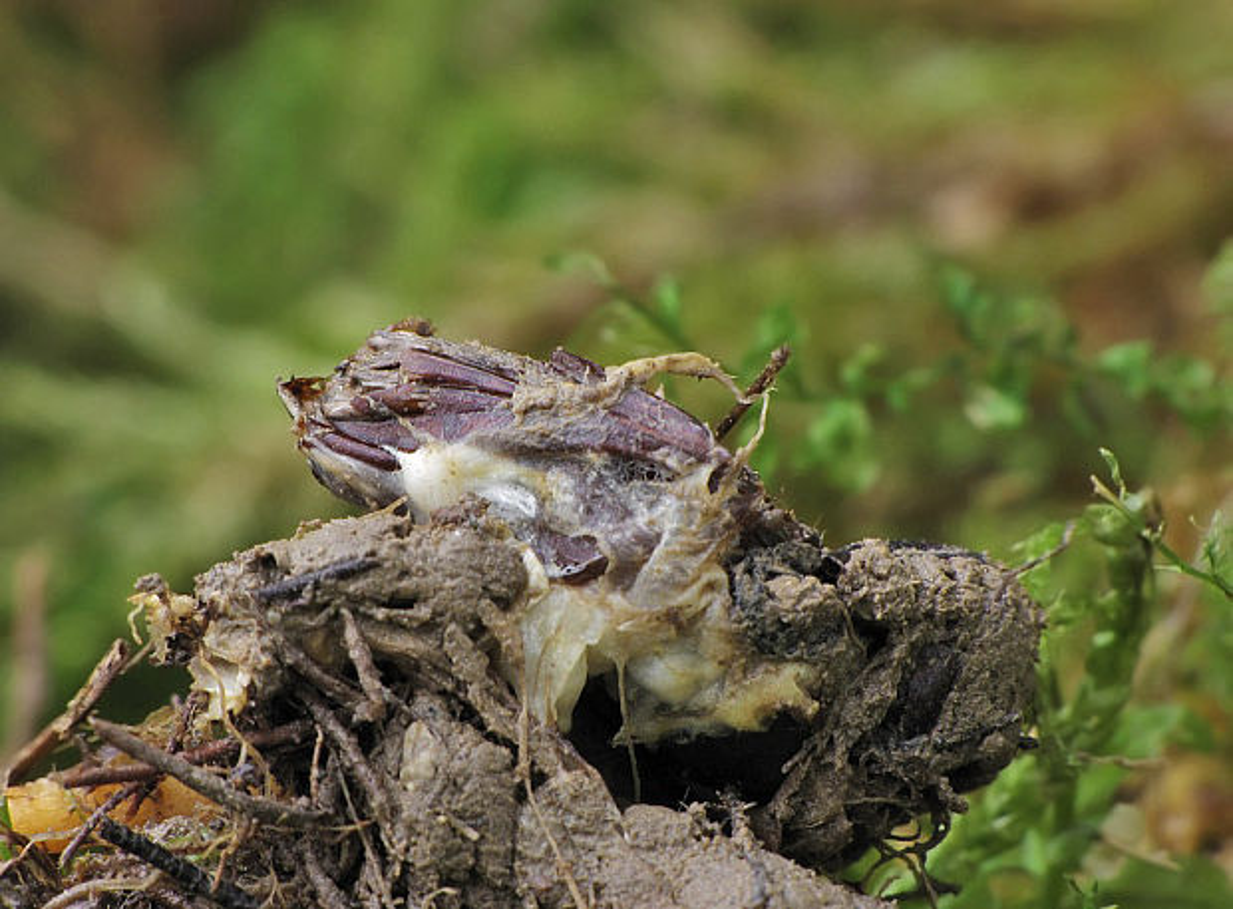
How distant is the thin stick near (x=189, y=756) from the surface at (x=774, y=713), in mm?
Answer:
30mm
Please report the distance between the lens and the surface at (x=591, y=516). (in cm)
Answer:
10.9cm
